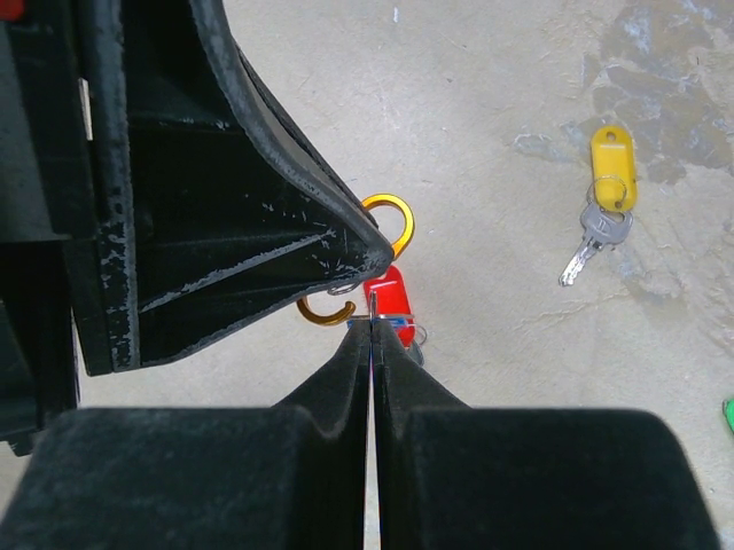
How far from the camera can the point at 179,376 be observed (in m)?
0.257

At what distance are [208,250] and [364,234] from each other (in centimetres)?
4.3

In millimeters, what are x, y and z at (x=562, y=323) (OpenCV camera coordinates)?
(101, 23, 240)

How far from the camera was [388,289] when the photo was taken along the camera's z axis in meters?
0.248

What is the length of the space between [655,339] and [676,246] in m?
0.051

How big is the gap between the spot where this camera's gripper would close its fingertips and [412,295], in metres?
0.103

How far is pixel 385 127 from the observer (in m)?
0.262

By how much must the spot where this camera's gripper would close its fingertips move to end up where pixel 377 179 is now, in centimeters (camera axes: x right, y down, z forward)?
(0.3, -7.4, 10.9)

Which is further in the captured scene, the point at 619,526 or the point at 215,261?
the point at 215,261

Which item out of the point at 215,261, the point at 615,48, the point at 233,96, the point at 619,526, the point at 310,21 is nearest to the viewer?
the point at 619,526

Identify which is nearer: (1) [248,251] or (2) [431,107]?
(1) [248,251]

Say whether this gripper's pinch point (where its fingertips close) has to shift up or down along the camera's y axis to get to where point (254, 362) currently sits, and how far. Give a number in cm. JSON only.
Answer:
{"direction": "down", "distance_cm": 3.0}

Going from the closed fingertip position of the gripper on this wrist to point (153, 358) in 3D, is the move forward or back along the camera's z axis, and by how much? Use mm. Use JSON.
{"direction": "back", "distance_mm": 49}

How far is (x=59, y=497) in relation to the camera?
0.030m

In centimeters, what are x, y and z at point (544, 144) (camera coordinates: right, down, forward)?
(9.5, -7.6, 25.2)

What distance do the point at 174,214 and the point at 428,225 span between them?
17.9 centimetres

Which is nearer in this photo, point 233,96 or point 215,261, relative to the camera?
point 233,96

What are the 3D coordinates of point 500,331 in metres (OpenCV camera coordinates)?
(0.068, 0.027, 0.243)

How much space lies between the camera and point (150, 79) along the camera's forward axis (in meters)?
0.062

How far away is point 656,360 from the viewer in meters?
0.233

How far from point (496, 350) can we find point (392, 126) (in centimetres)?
13.9

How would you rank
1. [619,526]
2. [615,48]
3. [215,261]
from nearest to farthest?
[619,526] → [215,261] → [615,48]

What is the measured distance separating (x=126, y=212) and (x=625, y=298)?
0.243 m

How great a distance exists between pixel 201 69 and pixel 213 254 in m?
0.043

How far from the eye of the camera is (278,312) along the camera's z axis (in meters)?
0.256

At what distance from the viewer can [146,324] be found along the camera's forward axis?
0.330 ft

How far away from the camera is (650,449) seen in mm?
32
